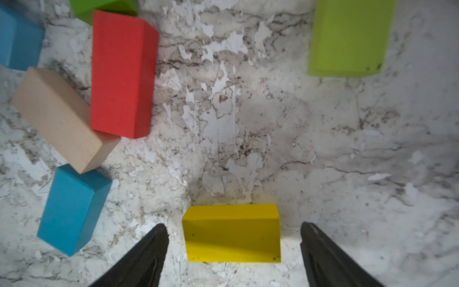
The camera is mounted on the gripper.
- fingers to the yellow block @ (x=232, y=233) how far
(in inches) Answer in a sentence.
- The separation between the fingertips and the yellow block @ (x=232, y=233) measures 0.1in.
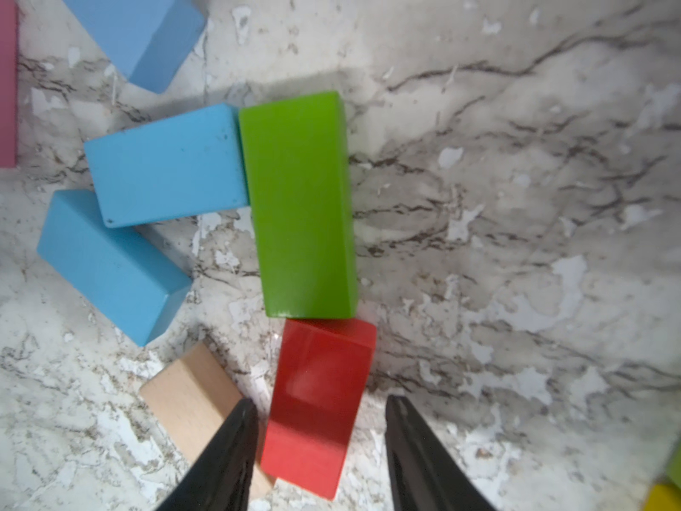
- fingers to the tan block @ (x=188, y=394) how far
(in inches) Answer in a sentence.
- The separation between the fingertips and the tan block @ (x=188, y=394) measures 2.0in.
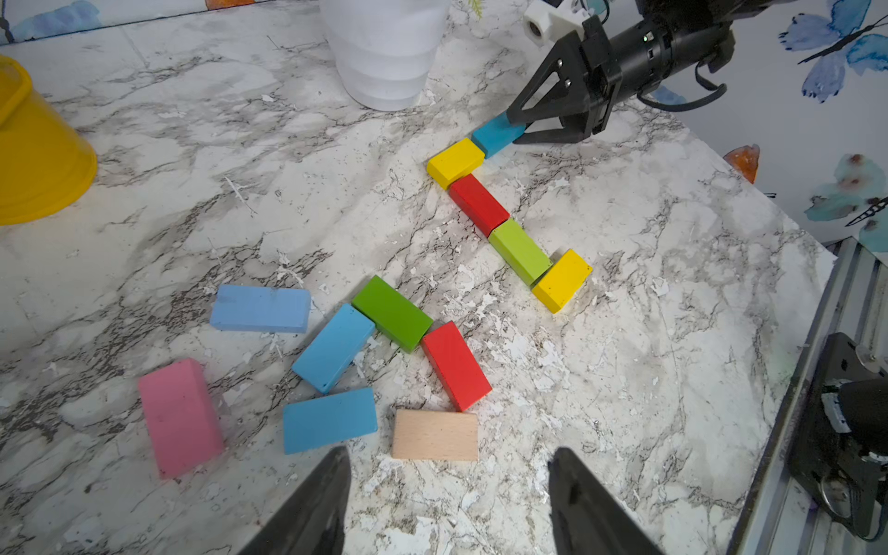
- fingers to the tan block how far
(in inches) Answer in a sentence.
- The separation between the fingertips and the tan block measures 5.2in.
